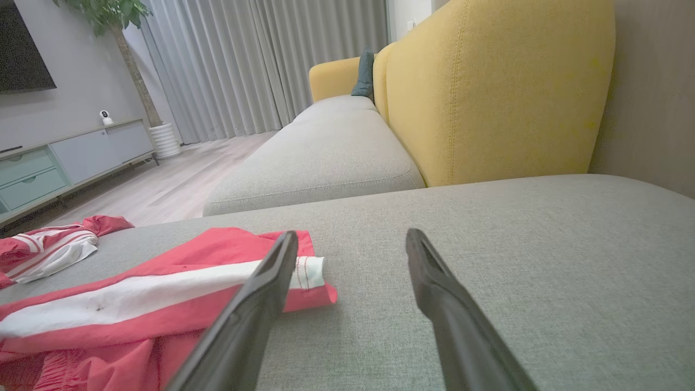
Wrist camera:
Of the two, pixel <217, 151> and the yellow backrest @ <489, 92>, the one nearest the camera is the yellow backrest @ <489, 92>.
The estimated depth of pixel <616, 20> from the camera is 44.3cm.
The depth at pixel <208, 16> is 318.3cm.
Of the pair pixel <506, 119> and pixel <397, 84>, the one farther out is pixel <397, 84>.
